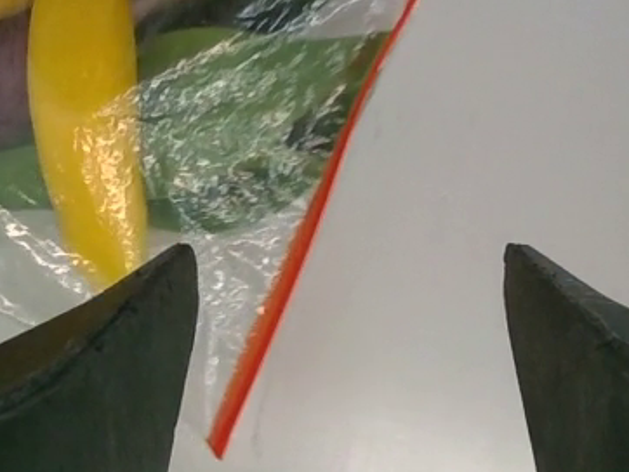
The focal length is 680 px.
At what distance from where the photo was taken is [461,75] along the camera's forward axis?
0.33 meters

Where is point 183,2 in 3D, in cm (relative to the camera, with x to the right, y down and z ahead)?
(-5.3, -9.5, 27.0)

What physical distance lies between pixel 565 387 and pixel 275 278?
0.823ft

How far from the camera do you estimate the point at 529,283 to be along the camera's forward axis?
127 millimetres

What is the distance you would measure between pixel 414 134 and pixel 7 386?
0.918 feet

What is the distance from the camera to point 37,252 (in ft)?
1.16

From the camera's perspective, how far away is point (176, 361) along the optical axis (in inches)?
5.35

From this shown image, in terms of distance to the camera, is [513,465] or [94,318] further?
[513,465]

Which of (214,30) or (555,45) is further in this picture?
(555,45)

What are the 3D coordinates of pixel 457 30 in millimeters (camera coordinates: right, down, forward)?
(72, -104, 331)

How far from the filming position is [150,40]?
0.26 metres

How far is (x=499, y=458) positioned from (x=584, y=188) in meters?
0.15

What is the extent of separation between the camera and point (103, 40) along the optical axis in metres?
0.25

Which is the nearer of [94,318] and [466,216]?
[94,318]

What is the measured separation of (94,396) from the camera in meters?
0.09

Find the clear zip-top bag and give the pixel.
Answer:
(218, 91)

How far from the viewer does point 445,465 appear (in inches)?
13.99

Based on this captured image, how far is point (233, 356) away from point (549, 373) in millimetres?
257
